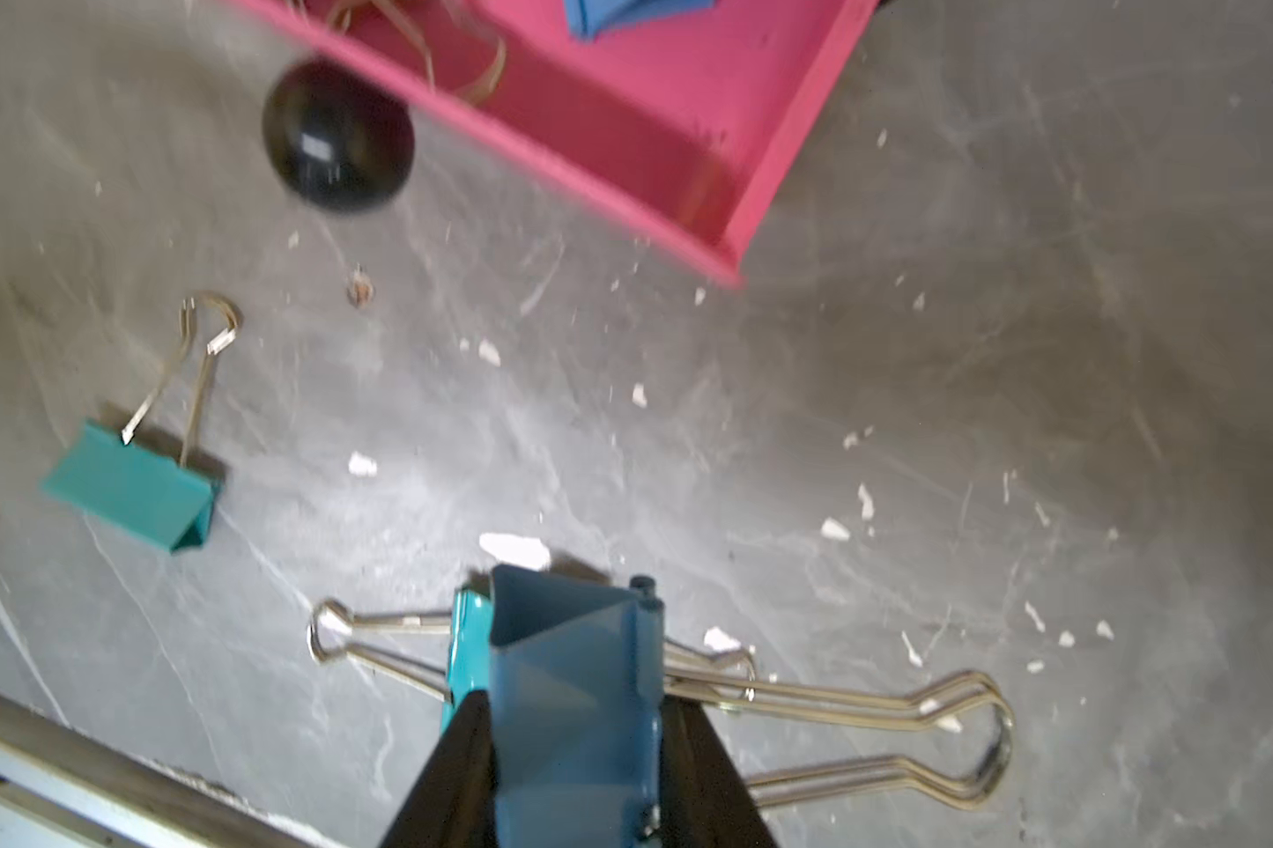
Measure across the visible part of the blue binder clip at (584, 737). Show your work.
Physical size ≈ 2.4 cm
Edge pixels: (493, 737), (660, 737)
Size in the image = 660 - 493 = 167 px
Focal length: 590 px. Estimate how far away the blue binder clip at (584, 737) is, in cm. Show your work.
Distance from the camera = focal length · physical size / size in the image = 590 · 2.4 / 167 = 8.5 cm
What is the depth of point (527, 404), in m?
0.211
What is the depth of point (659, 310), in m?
0.207
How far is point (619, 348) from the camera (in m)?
0.208
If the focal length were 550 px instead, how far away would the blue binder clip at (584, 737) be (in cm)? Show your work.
Distance from the camera = focal length · physical size / size in the image = 550 · 2.4 / 167 = 7.9 cm
